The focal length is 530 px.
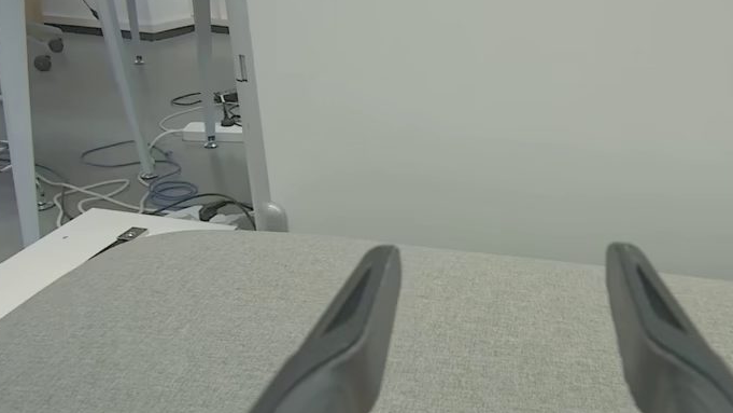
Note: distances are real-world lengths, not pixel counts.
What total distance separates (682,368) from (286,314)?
35.1 centimetres

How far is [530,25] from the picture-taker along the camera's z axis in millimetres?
572

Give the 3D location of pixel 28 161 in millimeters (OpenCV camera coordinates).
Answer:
(-629, -85, 1133)

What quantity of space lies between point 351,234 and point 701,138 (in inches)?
19.61

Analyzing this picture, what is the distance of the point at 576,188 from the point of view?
25.10 inches

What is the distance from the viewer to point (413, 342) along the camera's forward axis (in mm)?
354

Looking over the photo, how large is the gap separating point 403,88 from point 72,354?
0.443m

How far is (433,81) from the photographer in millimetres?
646

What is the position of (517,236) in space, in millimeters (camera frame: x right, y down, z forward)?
(209, 41, 703)

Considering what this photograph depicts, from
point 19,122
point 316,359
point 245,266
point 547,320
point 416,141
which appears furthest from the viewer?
point 19,122

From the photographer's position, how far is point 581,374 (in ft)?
1.029

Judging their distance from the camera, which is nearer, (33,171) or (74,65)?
(33,171)

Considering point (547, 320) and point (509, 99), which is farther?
point (509, 99)

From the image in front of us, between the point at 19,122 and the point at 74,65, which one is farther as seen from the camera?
the point at 74,65

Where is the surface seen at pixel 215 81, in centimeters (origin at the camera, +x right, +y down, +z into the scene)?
(-54.5, -46.7, 212.6)

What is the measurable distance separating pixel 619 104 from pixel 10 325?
603mm

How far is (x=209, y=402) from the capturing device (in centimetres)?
32.6

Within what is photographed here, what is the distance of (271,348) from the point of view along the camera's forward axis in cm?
36.3

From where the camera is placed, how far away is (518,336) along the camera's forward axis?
1.154ft

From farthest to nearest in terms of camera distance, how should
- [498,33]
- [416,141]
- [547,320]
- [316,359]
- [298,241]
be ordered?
1. [416,141]
2. [498,33]
3. [298,241]
4. [547,320]
5. [316,359]

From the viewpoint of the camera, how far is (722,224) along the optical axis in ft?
1.921

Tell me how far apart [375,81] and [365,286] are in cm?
60.7

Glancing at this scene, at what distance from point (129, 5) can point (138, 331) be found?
2843 millimetres
